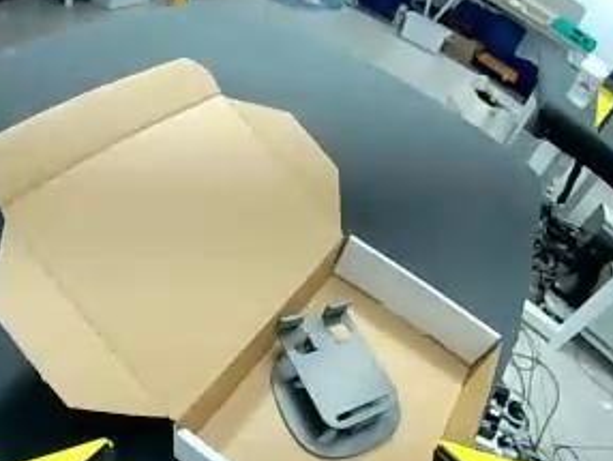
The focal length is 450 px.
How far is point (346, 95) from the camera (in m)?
0.578
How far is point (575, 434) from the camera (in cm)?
129.5
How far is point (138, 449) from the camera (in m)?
0.236
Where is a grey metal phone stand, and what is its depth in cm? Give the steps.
Pixel: (331, 389)
Opposite edges: (295, 316), (362, 450)
Size in the image = sqrt((362 - 295)^2 + (450 - 316)^2) = 150 px
Actual size: about 9.6 cm
Depth = focal length * actual size / size in the image = 450 * 9.6 / 150 = 28.8 cm
